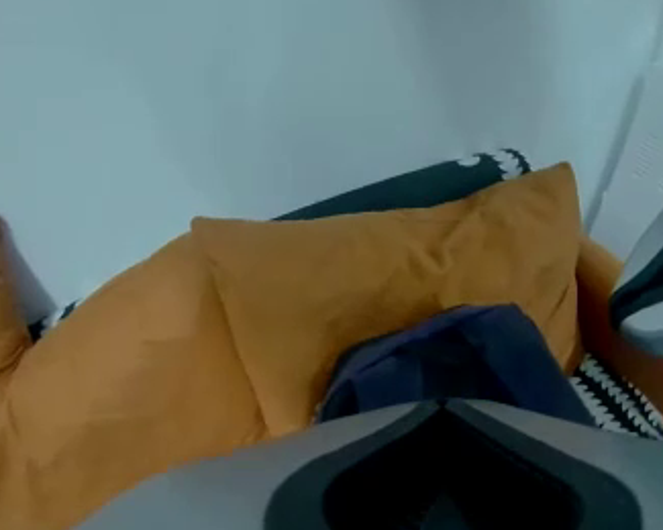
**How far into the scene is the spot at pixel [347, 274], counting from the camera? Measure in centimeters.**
27.1 centimeters

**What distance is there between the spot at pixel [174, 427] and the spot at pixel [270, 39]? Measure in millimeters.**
400 millimeters

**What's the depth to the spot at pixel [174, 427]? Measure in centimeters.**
28.8 centimeters

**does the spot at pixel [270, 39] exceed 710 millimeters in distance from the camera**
no

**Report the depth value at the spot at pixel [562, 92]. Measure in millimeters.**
428 millimeters

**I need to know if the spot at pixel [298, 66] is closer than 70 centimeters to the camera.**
yes

